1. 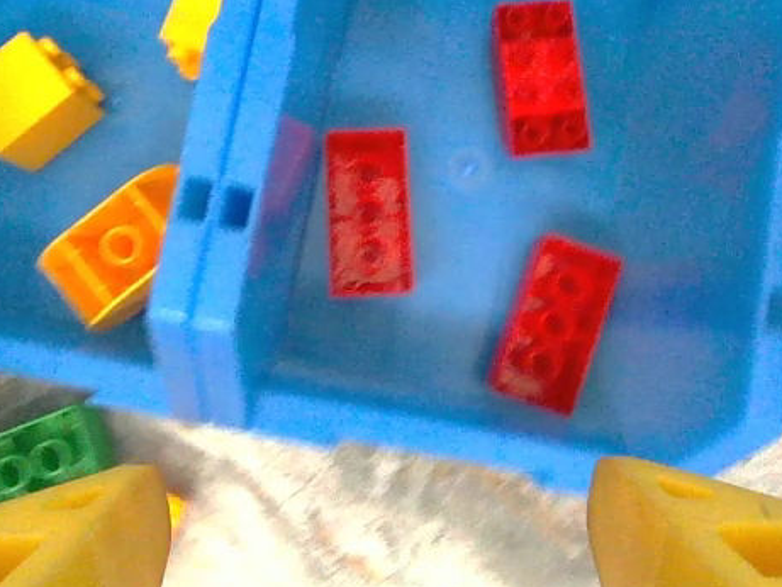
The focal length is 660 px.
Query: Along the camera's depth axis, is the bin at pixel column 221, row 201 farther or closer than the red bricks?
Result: closer
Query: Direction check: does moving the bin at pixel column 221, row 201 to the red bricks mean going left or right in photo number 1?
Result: right
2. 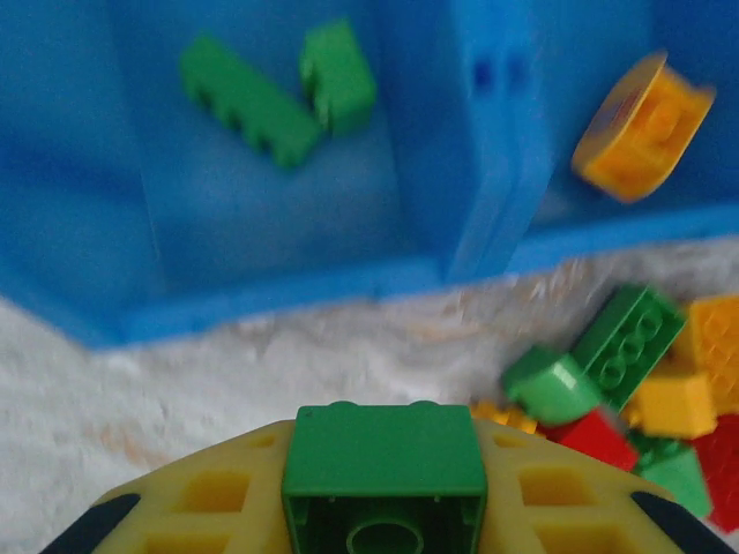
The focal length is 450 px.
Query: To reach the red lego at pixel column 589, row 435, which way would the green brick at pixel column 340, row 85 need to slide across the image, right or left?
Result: right
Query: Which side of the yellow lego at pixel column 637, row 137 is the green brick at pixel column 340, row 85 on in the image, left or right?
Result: left
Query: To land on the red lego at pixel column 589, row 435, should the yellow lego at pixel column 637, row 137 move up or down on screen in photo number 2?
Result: down
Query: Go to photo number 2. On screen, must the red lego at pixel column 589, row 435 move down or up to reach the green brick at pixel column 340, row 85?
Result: up
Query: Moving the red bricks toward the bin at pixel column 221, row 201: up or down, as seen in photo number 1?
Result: down
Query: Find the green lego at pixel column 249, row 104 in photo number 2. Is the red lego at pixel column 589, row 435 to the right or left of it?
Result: right
